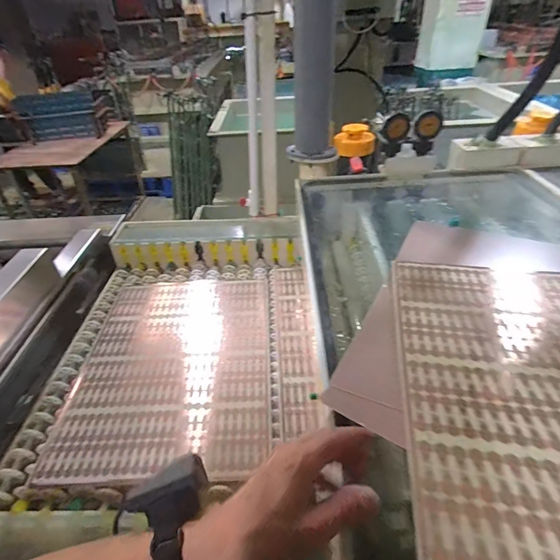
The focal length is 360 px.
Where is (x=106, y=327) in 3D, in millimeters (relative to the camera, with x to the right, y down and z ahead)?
(-407, 111, 834)

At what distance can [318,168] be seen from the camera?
1171mm

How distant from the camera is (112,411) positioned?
0.66 meters

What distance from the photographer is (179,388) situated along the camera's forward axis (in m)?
0.70

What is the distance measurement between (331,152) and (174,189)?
1933 millimetres

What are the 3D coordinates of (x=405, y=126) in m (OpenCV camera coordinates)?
(0.355, -0.437, 1.039)

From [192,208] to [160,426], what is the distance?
2.31 m

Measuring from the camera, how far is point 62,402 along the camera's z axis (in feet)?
2.29

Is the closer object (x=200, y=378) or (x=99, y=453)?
(x=99, y=453)

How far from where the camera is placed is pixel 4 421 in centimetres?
68.3

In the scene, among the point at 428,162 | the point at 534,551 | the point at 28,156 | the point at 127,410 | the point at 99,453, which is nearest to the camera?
the point at 534,551

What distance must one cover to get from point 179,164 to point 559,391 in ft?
8.31

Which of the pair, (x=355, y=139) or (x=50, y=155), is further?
(x=50, y=155)

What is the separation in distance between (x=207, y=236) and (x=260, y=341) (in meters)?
0.46

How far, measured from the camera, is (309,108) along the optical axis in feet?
3.54

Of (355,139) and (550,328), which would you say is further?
(355,139)

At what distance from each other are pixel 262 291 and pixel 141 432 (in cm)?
43.8

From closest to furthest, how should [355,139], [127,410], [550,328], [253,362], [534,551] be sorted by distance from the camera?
1. [534,551]
2. [550,328]
3. [127,410]
4. [253,362]
5. [355,139]

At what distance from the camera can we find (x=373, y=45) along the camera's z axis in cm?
183.1

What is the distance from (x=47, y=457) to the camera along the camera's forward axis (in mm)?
593

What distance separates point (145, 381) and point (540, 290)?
0.73m

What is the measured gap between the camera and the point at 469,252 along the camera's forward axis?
71.8 centimetres

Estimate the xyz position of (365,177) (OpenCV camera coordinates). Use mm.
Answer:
(256, -308, 1091)
